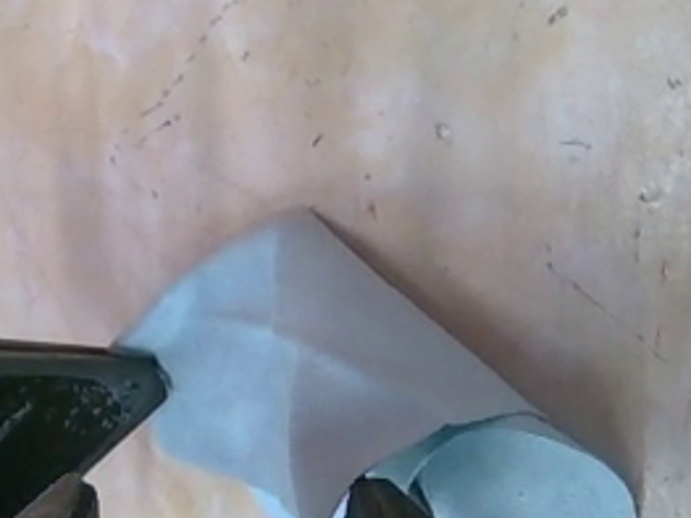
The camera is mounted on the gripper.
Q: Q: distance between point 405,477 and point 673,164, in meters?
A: 0.064 meters
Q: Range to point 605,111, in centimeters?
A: 15.9 centimeters
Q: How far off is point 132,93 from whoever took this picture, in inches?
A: 10.1 inches
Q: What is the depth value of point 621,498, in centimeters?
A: 15.9 centimeters
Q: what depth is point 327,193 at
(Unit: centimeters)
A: 20.6 centimeters
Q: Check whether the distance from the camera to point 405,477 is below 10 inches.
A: yes
